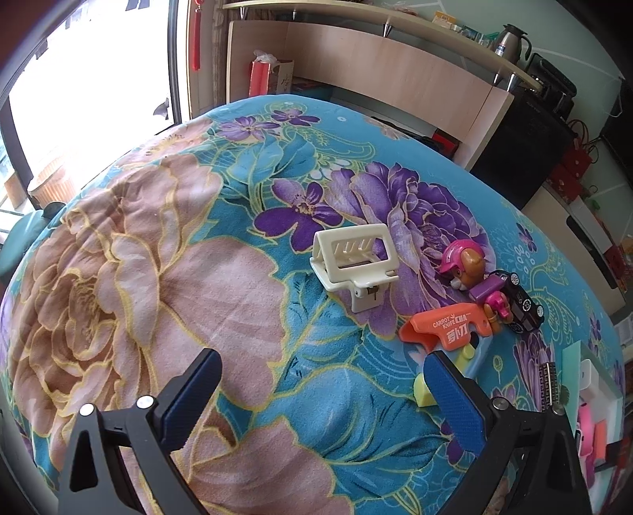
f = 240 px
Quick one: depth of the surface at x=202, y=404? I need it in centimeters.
8.3 centimeters

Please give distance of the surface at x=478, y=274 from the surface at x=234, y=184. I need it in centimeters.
20.1 centimeters

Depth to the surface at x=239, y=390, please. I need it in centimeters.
11.3 centimeters

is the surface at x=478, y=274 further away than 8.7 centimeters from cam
yes

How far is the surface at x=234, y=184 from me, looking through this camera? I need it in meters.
0.175 meters

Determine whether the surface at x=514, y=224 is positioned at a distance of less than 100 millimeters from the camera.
no

